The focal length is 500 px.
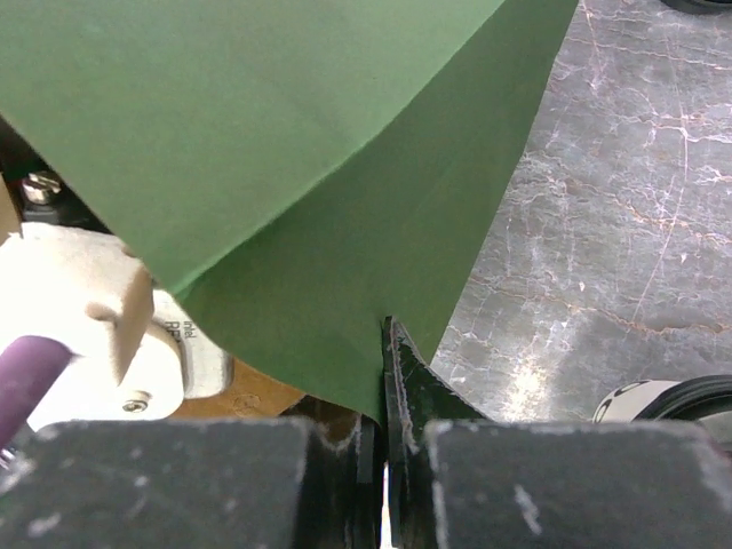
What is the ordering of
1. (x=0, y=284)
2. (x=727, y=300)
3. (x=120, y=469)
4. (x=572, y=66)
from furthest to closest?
(x=572, y=66) > (x=727, y=300) > (x=0, y=284) > (x=120, y=469)

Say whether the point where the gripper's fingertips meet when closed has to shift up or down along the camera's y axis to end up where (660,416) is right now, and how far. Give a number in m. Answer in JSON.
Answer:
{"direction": "down", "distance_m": 0.033}

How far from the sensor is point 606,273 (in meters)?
0.28

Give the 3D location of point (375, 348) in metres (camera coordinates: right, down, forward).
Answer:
(0.003, 0.018, 0.119)

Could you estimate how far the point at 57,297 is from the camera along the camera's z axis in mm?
83

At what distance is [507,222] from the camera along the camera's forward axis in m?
0.30

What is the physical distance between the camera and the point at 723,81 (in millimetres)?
273

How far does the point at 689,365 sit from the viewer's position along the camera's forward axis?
26.7cm

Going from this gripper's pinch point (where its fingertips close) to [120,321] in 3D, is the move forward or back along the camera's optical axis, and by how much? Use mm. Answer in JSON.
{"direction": "back", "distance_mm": 62}

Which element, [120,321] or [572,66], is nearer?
[120,321]

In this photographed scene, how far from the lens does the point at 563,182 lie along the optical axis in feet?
0.95

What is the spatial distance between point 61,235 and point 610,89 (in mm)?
301

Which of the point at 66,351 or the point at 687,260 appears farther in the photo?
the point at 687,260

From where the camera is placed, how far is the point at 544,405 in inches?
11.16

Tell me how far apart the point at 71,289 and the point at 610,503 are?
0.275 ft

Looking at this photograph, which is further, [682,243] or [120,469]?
[682,243]

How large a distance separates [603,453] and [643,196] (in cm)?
29.3

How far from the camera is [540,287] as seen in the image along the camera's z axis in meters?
0.29

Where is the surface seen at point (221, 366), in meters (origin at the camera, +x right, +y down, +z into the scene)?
(-0.032, 0.020, 0.110)

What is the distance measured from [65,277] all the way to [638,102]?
1.012 ft

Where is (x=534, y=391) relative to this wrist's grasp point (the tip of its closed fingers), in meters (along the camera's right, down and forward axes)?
(0.094, 0.052, 0.136)

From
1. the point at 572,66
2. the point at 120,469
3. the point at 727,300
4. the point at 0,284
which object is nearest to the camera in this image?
the point at 120,469

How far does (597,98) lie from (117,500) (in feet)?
1.06

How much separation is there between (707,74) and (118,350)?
1.088 feet

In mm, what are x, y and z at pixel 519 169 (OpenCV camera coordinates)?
(94, -64, 297)

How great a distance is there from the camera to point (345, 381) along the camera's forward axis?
3.75 inches

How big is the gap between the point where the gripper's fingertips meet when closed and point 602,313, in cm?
18.5
